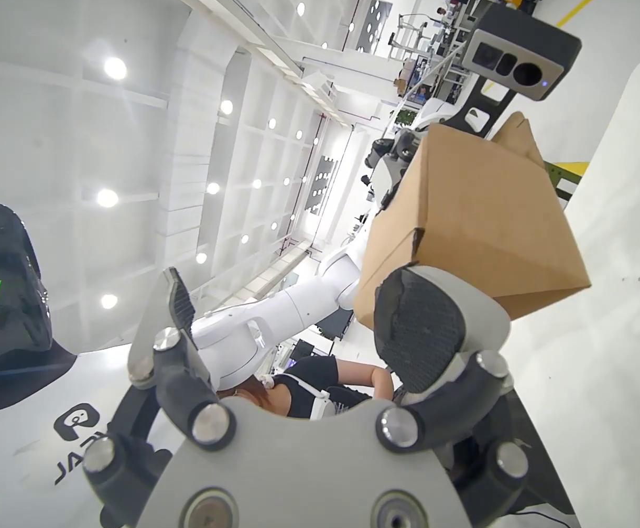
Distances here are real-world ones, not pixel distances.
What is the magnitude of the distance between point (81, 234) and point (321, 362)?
4.077 meters

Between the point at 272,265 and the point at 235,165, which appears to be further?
the point at 272,265

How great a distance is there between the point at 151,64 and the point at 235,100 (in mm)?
1396

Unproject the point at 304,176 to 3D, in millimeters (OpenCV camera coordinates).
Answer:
(-509, -2459, 7024)

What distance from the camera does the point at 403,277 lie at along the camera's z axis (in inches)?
3.68

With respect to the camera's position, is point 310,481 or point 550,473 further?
point 550,473

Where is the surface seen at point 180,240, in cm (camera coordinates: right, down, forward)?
(-251.8, -41.2, 436.6)

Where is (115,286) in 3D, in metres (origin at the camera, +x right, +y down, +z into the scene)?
(-3.299, 0.361, 3.876)

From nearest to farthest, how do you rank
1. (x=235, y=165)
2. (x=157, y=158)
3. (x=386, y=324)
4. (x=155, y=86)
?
(x=386, y=324) < (x=155, y=86) < (x=157, y=158) < (x=235, y=165)

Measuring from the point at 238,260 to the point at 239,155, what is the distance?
242.5 cm

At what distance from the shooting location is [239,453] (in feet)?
0.177

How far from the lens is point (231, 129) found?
4.383 m

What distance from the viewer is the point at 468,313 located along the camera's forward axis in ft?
0.260

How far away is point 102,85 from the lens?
2.751m

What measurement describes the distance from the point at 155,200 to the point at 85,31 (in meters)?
2.243

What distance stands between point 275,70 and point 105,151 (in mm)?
3474

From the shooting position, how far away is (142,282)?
4250mm

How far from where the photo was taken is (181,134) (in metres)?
3.640

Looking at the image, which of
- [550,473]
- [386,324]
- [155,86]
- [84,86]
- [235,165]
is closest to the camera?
[386,324]

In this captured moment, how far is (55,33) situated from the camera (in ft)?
7.037

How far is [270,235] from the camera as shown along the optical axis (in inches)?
265.79

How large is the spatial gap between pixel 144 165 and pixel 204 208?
1207 mm

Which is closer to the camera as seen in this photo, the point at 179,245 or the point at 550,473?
the point at 550,473
